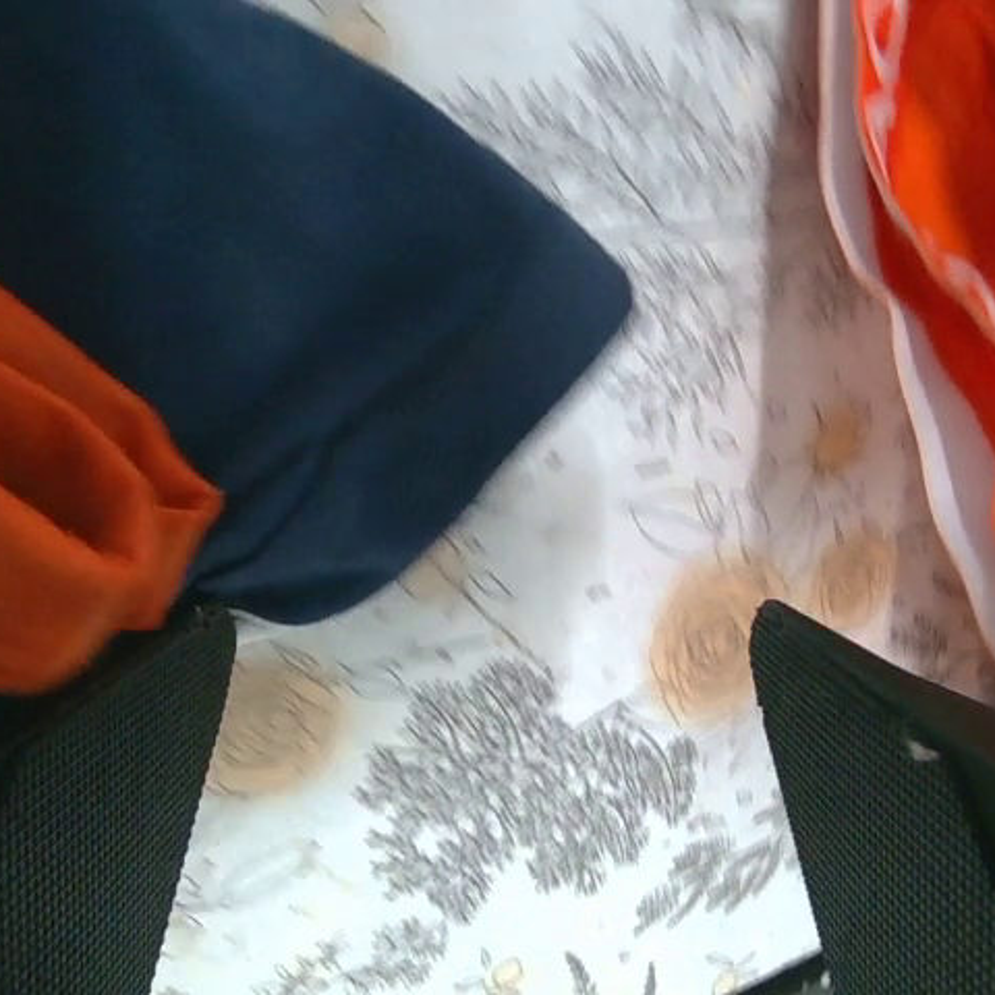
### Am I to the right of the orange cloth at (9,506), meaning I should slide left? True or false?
true

